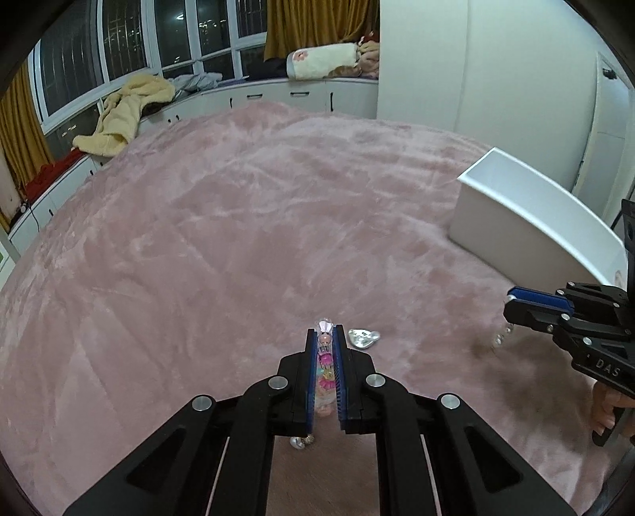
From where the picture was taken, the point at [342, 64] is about 102.1 centimeters away.
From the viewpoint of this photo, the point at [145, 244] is 26.1 centimeters away.
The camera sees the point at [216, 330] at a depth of 21.0 centimeters.
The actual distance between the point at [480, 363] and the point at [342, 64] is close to 153.8 centimeters.
